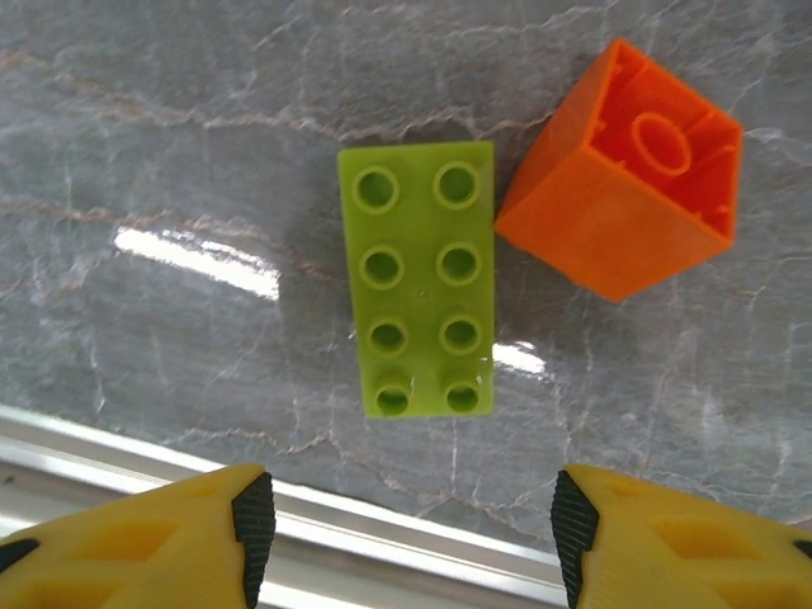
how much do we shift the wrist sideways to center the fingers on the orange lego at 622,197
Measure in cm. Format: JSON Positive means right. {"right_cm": 3.5}
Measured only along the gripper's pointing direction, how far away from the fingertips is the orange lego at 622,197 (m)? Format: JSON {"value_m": 0.013}
